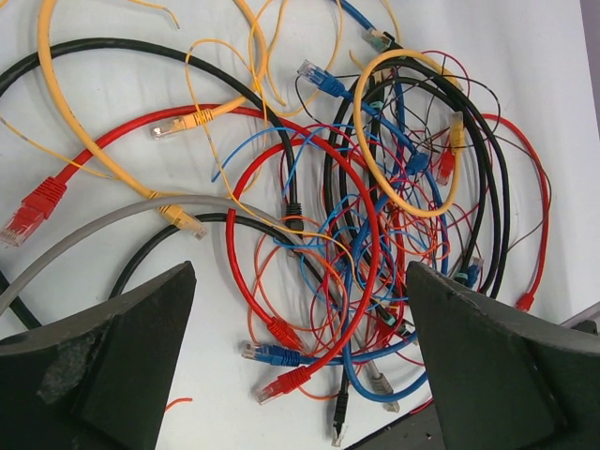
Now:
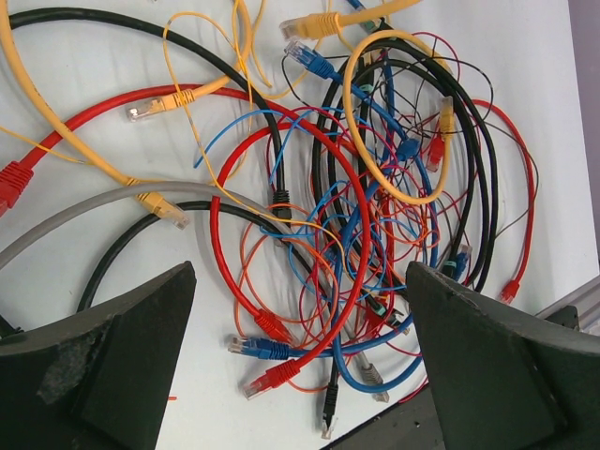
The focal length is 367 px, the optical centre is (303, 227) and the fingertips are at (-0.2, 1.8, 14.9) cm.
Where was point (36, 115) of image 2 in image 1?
[71, 134]
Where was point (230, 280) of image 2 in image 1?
[244, 289]
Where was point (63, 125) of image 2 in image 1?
[93, 143]
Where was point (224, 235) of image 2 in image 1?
[239, 246]
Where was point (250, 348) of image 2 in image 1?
[263, 354]
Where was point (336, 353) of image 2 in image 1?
[346, 361]
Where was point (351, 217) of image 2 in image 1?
[361, 229]
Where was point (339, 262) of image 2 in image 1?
[349, 272]
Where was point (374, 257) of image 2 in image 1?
[384, 268]
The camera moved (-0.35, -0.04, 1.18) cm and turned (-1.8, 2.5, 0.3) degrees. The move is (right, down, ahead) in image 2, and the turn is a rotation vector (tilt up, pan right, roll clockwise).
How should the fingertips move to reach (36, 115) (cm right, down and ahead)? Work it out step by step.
Same point in image 1: (71, 134)
Lens distortion: small
Corrected for the turn = (71, 134) rotated by (1.8, -2.5, -0.3) degrees = (45, 120)
Disparity in x = 45 - 36 = 9 px, too small to triangulate
Depth by eye ≈ 20.4 cm
Right of the camera ≈ -15.0 cm
Down from the camera ≈ -6.3 cm
From the fingertips = (right, down, depth) - fingertips = (-15.0, -6.3, 20.4) - (-0.2, 1.8, 14.9) = (-14.8, -8.1, 5.5) cm
Would closing now pinch that exact spot? no
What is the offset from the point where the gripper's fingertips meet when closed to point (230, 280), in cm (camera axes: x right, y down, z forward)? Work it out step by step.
Same point in image 1: (244, 289)
Lens distortion: small
Corrected for the turn = (244, 289) rotated by (1.8, -2.5, -0.3) degrees = (228, 278)
Disparity in x = 228 - 230 = -2 px, too small to triangulate
Depth by eye ≈ 25.0 cm
Right of the camera = (x - centre x) × depth / focal length = (230 - 303) × 25.0 / 367 = -5.0 cm
Down from the camera = (y - centre y) × depth / focal length = (280 - 227) × 25.0 / 367 = 3.6 cm
From the fingertips = (right, down, depth) - fingertips = (-5.0, 3.6, 25.0) - (-0.2, 1.8, 14.9) = (-4.8, 1.8, 10.1) cm
Would closing now pinch that exact spot? no
